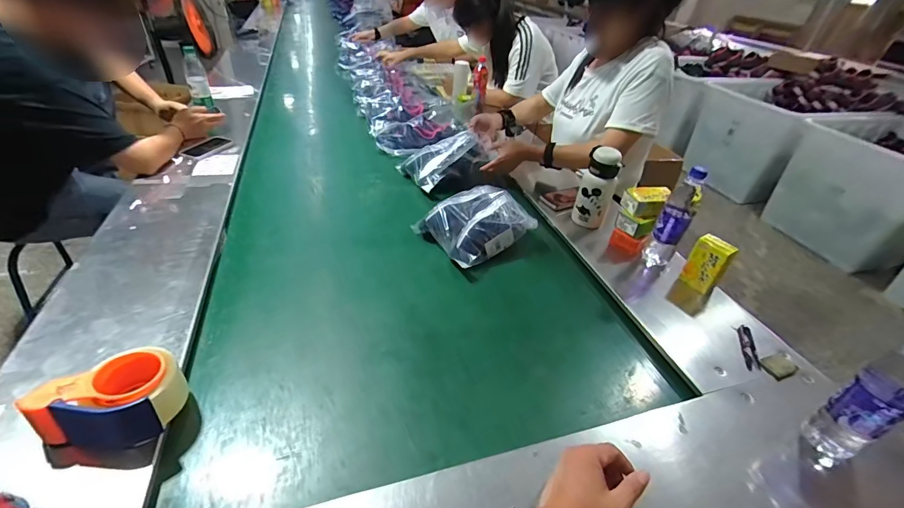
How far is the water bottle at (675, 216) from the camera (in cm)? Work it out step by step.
Opposite edges: (704, 167), (648, 267)
Physical span ≈ 25.2 cm
Apparent span = √((704 - 648)² + (267 - 167)²) = 115 px
Focal length ≈ 390 px
Depth = focal length × physical span / apparent span = 390 × 25.2 / 115 = 85.5 cm
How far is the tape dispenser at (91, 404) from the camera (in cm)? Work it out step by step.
Opposite edges: (37, 434), (185, 376)
Physical span ≈ 20.9 cm
Apparent span = √((185 - 37)² + (434 - 376)²) = 159 px
Depth = focal length × physical span / apparent span = 390 × 20.9 / 159 = 51.3 cm
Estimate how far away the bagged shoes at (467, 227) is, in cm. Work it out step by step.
Opposite edges: (412, 228), (537, 221)
Physical span ≈ 30.0 cm
Apparent span = √((537 - 412)² + (228 - 221)²) = 125 px
Depth = focal length × physical span / apparent span = 390 × 30.0 / 125 = 93.6 cm
